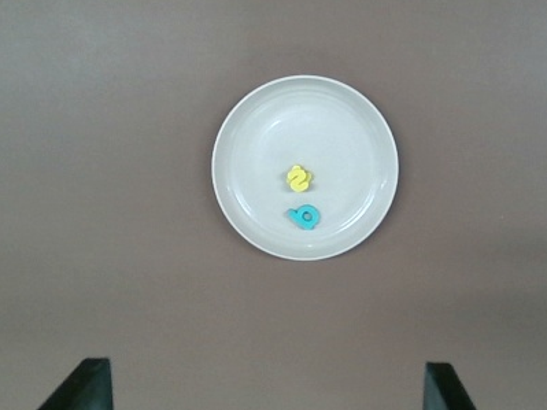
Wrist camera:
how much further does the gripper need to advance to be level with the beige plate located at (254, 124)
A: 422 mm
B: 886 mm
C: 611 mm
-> A
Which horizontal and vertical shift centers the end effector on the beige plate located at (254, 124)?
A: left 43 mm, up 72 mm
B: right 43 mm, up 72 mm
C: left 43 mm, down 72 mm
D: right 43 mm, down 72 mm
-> A
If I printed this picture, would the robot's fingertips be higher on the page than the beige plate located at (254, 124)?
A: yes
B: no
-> B
